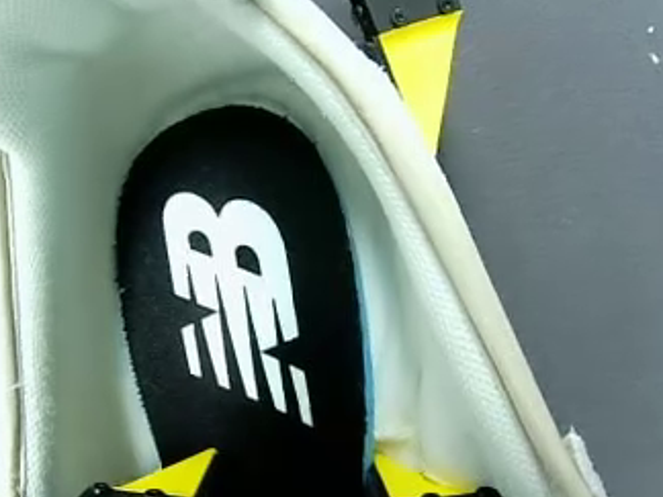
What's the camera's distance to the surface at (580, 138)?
About 12.2 cm.

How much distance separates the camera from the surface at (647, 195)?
About 11.5 cm.

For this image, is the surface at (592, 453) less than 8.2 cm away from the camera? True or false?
False.

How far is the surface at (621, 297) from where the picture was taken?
About 11.4 cm.

